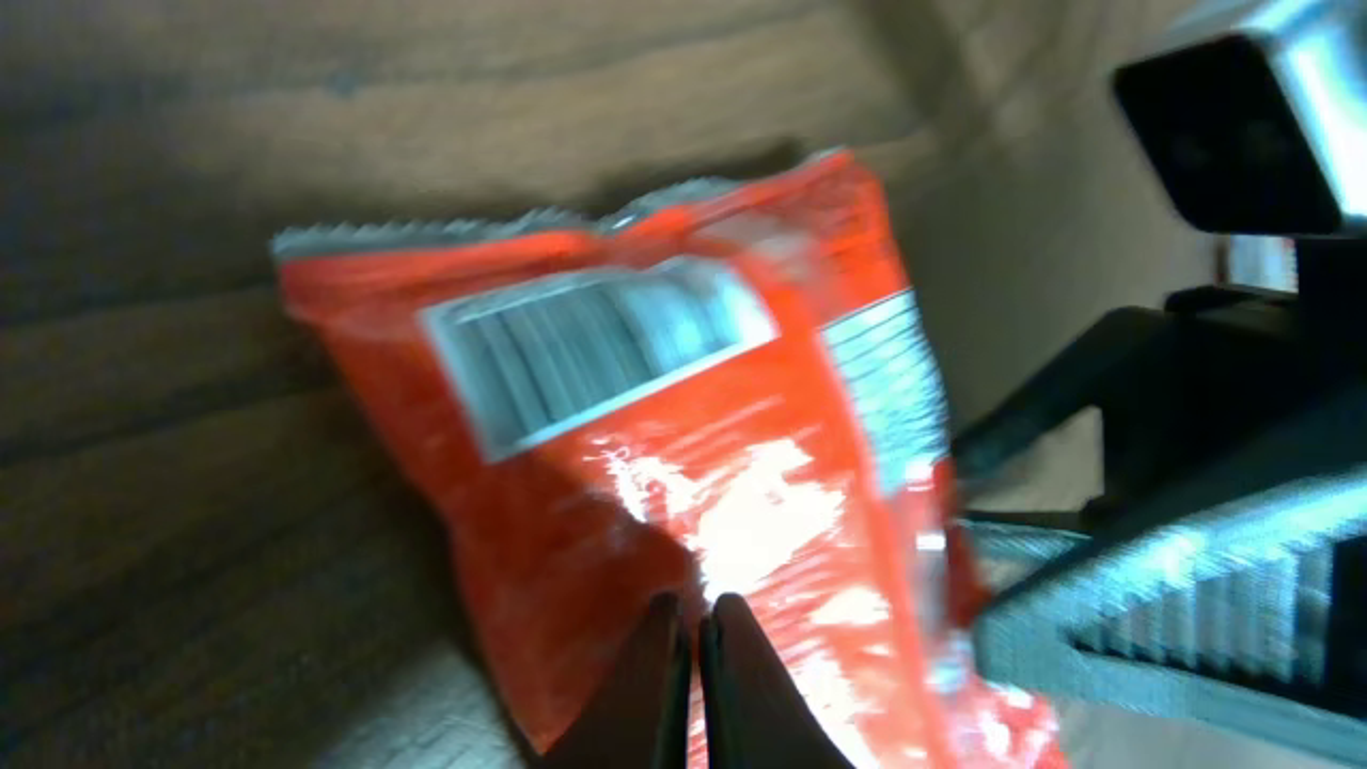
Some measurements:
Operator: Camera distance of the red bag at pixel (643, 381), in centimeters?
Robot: 9.4 cm
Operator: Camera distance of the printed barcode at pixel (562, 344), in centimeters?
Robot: 9.1 cm
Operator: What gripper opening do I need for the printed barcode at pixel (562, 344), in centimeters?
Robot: 2.0 cm
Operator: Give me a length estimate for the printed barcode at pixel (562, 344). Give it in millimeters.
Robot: 43 mm
